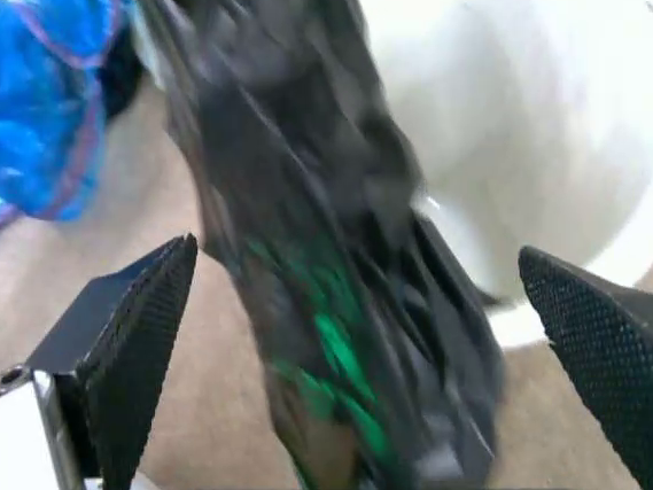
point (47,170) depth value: 51.8 cm.
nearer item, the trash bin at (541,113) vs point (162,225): The trash bin at (541,113).
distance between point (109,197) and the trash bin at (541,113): 58.2 cm.
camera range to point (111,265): 52.9 cm.
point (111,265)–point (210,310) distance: 17.3 cm.
